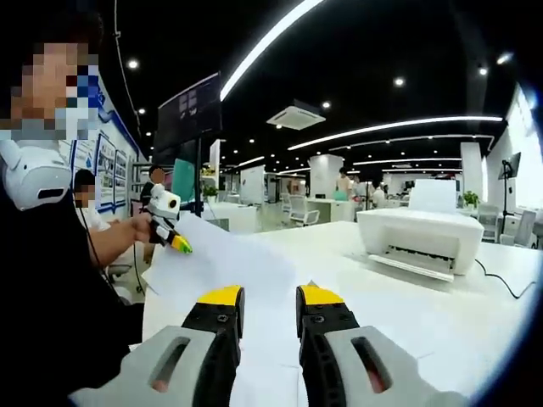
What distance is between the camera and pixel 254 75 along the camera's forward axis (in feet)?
7.62

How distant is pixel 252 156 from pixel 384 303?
5.41 metres

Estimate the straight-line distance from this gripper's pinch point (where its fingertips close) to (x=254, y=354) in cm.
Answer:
14.6

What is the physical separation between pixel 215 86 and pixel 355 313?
1057mm

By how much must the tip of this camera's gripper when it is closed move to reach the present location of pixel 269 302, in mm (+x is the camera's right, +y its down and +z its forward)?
(-13, 126, 173)

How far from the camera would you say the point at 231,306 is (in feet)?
0.27

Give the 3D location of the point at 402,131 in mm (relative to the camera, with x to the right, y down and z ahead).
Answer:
(3588, -2035, 3537)

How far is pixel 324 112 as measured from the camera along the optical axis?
3.37 meters

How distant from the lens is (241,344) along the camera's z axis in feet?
0.62

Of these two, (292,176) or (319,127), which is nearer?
(319,127)

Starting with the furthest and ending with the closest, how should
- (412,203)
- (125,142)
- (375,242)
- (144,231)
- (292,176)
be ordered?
(292,176) > (125,142) > (412,203) > (375,242) > (144,231)

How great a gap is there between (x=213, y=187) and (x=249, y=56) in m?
2.46

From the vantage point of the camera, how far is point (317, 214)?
3562 millimetres

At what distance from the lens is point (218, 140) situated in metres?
3.58

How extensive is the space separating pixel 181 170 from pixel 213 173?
2.80 metres

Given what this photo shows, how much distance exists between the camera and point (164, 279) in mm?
319

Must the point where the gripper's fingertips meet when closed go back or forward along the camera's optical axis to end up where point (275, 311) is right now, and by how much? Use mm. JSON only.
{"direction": "forward", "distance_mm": 146}

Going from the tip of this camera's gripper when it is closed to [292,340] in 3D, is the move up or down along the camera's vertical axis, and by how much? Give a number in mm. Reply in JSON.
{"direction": "down", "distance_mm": 135}

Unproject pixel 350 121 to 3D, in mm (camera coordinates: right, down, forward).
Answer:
(1978, -2072, 3715)

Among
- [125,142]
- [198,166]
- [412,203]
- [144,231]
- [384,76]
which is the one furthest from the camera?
[125,142]

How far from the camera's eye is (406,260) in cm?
39.9

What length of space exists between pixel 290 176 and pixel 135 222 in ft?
16.72

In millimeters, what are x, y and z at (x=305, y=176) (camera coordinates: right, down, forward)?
(1054, -885, 5299)

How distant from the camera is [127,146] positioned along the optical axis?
316.7 cm

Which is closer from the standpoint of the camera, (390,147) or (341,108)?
(341,108)

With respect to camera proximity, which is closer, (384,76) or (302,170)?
(384,76)

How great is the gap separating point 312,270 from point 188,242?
31.9cm
